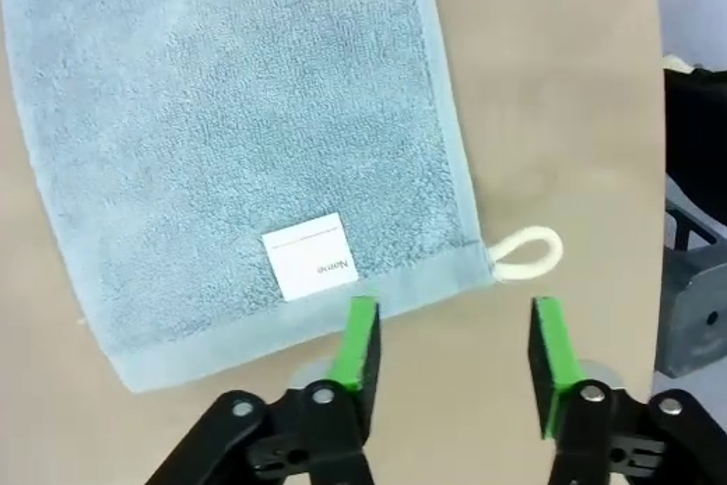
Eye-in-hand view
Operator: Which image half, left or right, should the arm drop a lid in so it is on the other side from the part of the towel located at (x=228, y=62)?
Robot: right
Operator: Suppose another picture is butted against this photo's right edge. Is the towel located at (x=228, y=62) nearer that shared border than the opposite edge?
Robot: no
